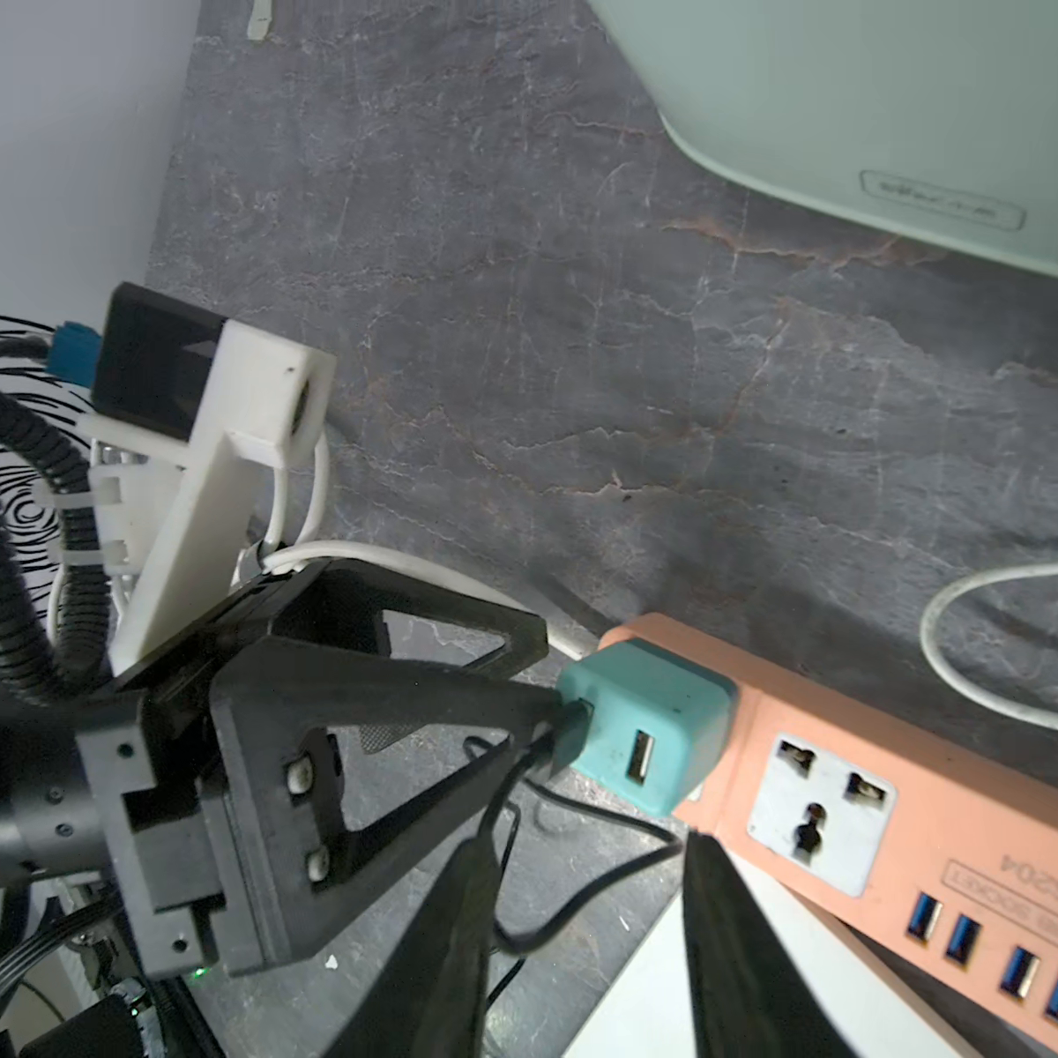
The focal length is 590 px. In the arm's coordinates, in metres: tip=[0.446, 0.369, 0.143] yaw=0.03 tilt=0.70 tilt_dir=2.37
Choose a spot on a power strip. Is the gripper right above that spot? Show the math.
Power strip: at (996, 879)
Going straight down, the gripper lands at: (733, 733)
Offset right in the image ≈ 0.061 m
Offset up in the image ≈ -0.032 m
Image right, in the arm's axes = (cos(yaw), sin(yaw)) = (cos(0.03), sin(0.03)) = (1.000, 0.030)
Image up, in the arm's axes = (-sin(yaw), cos(yaw)) = (-0.030, 1.000)
Move = offset right · image right + offset up · image up = 0.061 · (1.000, 0.030) + (-0.032) · (-0.030, 1.000) = (0.062, -0.030) m
Goal = tip + move = (0.446, 0.369) + (0.062, -0.030) = (0.508, 0.339) m
Distance to move = √(0.062² + (-0.030)²) = 0.069 m
Lined up (within 0.02 m)? 0.069 ≥ 0.02, so no
